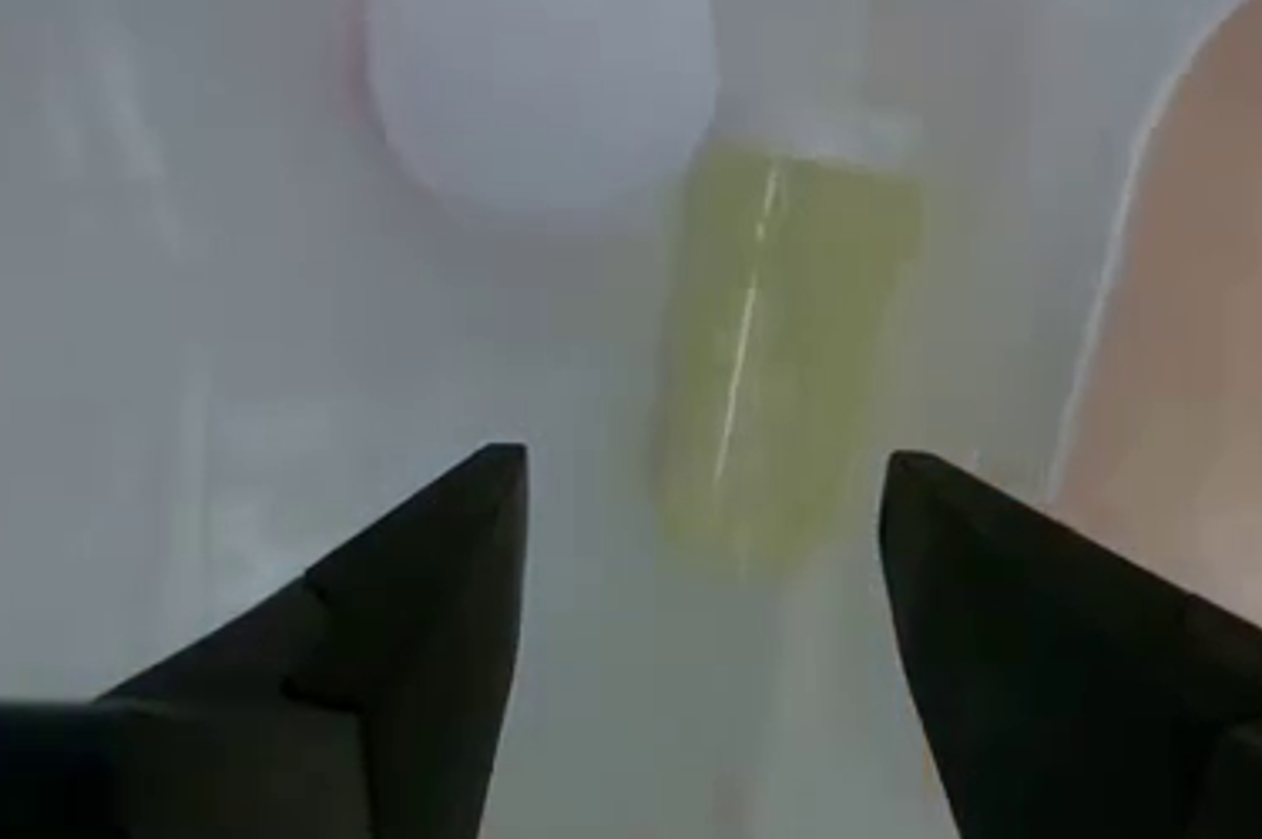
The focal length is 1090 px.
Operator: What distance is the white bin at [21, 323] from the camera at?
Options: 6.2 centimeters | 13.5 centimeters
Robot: 13.5 centimeters
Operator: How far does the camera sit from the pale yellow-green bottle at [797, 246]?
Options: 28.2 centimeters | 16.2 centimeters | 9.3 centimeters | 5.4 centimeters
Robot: 16.2 centimeters
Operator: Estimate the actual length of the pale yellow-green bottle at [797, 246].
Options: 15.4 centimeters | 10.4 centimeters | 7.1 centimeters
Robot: 7.1 centimeters
